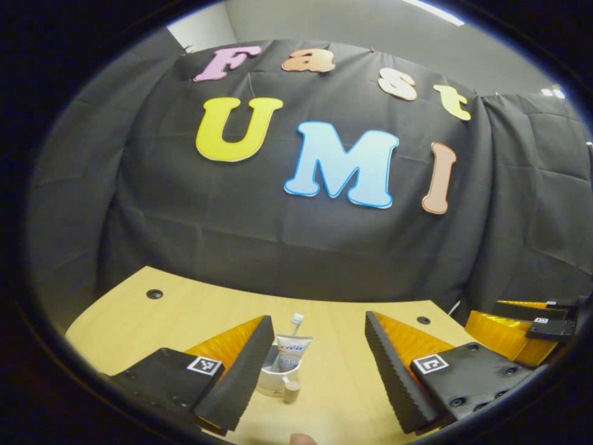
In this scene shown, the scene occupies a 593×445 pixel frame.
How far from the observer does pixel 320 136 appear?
2.340 ft

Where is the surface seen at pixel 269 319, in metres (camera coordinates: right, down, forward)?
(-0.024, 0.086, 0.137)

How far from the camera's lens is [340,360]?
1.242 feet

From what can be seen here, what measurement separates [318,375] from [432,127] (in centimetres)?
118.2

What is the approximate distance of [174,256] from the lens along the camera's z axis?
0.774 meters

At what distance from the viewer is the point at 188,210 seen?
2.451 feet

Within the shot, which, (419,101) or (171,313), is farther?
(419,101)

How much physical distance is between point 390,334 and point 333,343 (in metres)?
0.468

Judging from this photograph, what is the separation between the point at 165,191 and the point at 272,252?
1.861ft

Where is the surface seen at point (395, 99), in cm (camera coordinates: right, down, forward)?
(44.5, -67.8, 67.6)

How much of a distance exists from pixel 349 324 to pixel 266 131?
86.4 centimetres

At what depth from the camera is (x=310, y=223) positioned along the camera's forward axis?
2.511ft

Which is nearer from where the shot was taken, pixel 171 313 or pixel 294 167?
pixel 171 313

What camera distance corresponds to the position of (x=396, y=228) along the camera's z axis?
0.748m

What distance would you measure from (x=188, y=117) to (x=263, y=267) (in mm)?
844

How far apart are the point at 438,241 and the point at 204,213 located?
41.46 inches

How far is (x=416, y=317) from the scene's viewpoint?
1.914 ft

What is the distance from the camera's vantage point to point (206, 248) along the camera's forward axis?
2.557 feet

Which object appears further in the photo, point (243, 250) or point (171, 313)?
point (243, 250)

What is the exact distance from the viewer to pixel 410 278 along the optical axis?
775mm

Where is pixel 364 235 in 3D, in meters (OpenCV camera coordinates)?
(0.274, 0.058, 0.761)
